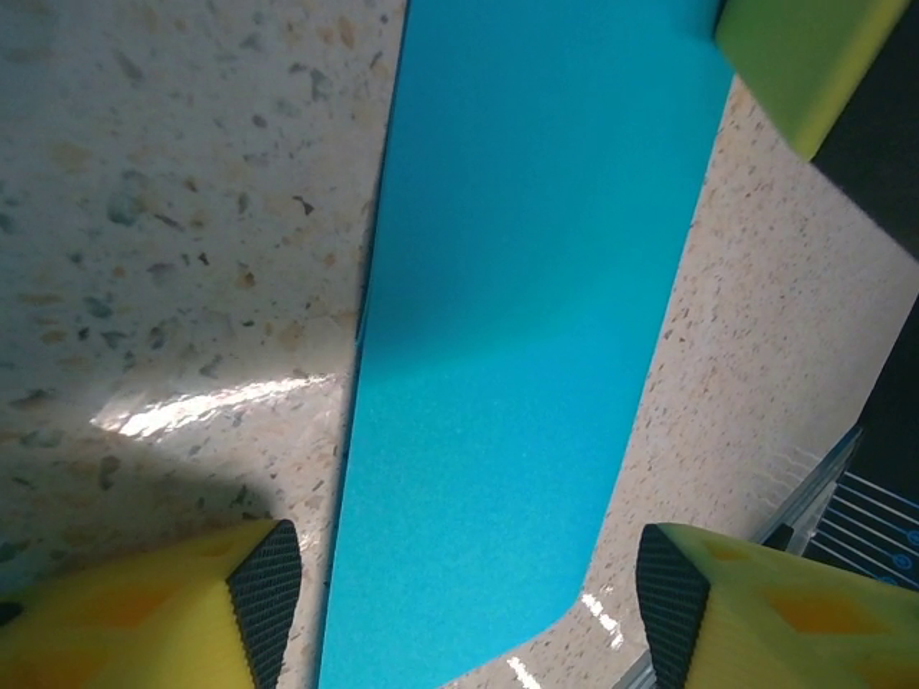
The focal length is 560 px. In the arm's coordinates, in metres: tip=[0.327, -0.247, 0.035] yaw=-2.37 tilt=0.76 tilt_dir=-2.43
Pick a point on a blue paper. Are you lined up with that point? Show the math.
Blue paper: pixel (553, 128)
Where the gripper would land if it went straight down: (384, 477)
Gap right in the picture ≈ 0.042 m
Gap up in the picture ≈ 0.059 m
Picture right, in the arm's axes = (cos(yaw), sin(yaw)) = (cos(-2.37), sin(-2.37)) = (-0.717, -0.697)
Picture up, in the arm's axes = (-sin(yaw), cos(yaw)) = (0.697, -0.717)
Move = gap right · picture right + gap up · picture up = 0.042 · (-0.717, -0.697) + 0.059 · (0.697, -0.717) = (0.011, -0.072) m
New position = tip + move = (0.327, -0.247) + (0.011, -0.072) = (0.338, -0.319) m
Length of the move = √(0.011² + (-0.072)²) = 0.073 m
Lined up (within 0.02 m)? 0.073 ≥ 0.02, so no
